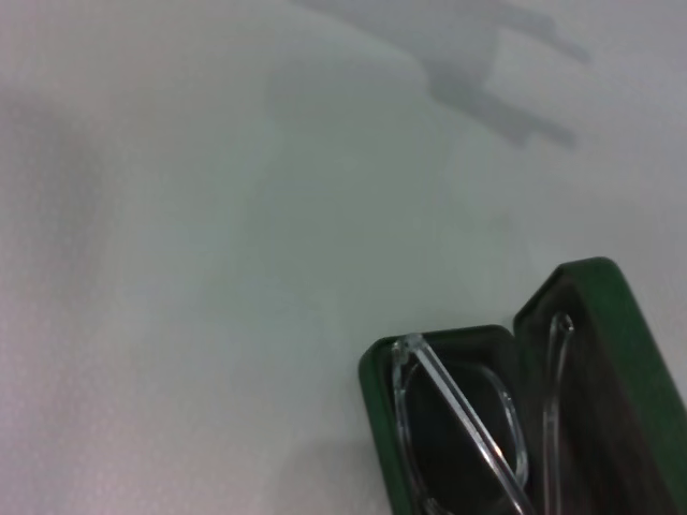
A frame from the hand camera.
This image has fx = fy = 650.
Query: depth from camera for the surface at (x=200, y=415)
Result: 21.8 centimetres
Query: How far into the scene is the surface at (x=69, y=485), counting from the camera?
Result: 19.5 centimetres
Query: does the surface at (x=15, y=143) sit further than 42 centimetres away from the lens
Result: No
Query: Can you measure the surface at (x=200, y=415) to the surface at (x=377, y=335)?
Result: 7.5 centimetres
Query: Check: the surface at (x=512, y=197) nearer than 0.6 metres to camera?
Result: Yes
